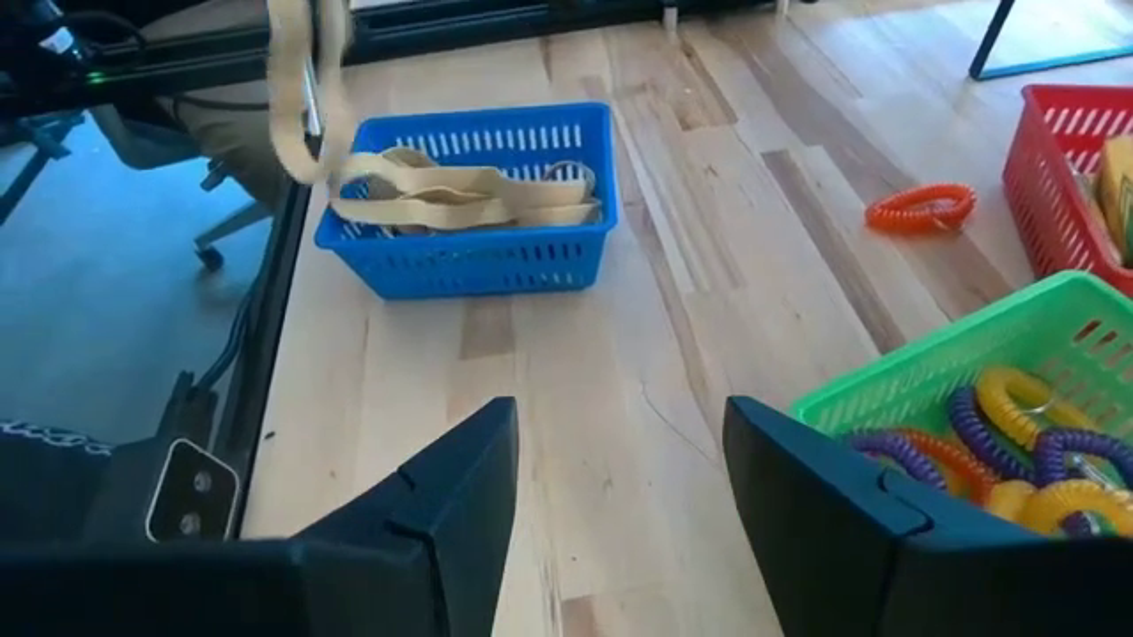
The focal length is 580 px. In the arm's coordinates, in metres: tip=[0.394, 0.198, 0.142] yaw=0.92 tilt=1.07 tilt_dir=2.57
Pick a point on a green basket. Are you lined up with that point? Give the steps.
Green basket: pixel (1055, 330)
Going straight down, the gripper lands at: (660, 613)
Gap right in the picture ≈ 0.182 m
Gap up in the picture ≈ 0.101 m
Picture right, in the arm's axes = (cos(yaw), sin(yaw)) = (cos(0.92), sin(0.92)) = (0.606, 0.796)
Picture up, in the arm's axes = (-sin(yaw), cos(yaw)) = (-0.796, 0.606)
Move = gap right × picture right + gap up × picture up = 0.182 × (0.606, 0.796) + 0.101 × (-0.796, 0.606) = (0.030, 0.206) m
New position = tip + move = (0.394, 0.198) + (0.030, 0.206) = (0.424, 0.404) m
Length of the move = √(0.030² + 0.206²) = 0.208 m
Lined up (within 0.02 m)? 0.208 ≥ 0.02, so no
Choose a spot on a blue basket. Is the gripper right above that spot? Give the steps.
Blue basket: pixel (501, 259)
Going straight down, the gripper lands at: (660, 613)
Gap right in the picture ≈ -0.066 m
Gap up in the picture ≈ 0.161 m
Picture right, in the arm's axes = (cos(yaw), sin(yaw)) = (cos(0.92), sin(0.92)) = (0.606, 0.796)
Picture up, in the arm's axes = (-sin(yaw), cos(yaw)) = (-0.796, 0.606)
Move = gap right × picture right + gap up × picture up = -0.066 × (0.606, 0.796) + 0.161 × (-0.796, 0.606) = (-0.168, 0.045) m
New position = tip + move = (0.394, 0.198) + (-0.168, 0.045) = (0.226, 0.243) m
Length of the move = √((-0.168)² + 0.045²) = 0.174 m
Lined up (within 0.02 m)? 0.174 ≥ 0.02, so no
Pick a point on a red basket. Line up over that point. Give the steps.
Red basket: pixel (1075, 115)
Going straight down, the gripper lands at: (660, 613)
Gap right in the picture ≈ 0.264 m
Gap up in the picture ≈ 0.248 m
Picture right, in the arm's axes = (cos(yaw), sin(yaw)) = (cos(0.92), sin(0.92)) = (0.606, 0.796)
Picture up, in the arm's axes = (-sin(yaw), cos(yaw)) = (-0.796, 0.606)
Move = gap right × picture right + gap up × picture up = 0.264 × (0.606, 0.796) + 0.248 × (-0.796, 0.606) = (-0.037, 0.360) m
New position = tip + move = (0.394, 0.198) + (-0.037, 0.360) = (0.357, 0.558) m
Length of the move = √((-0.037)² + 0.360²) = 0.362 m
Lined up before moving (within 0.02 m)? 0.362 ≥ 0.02, so no
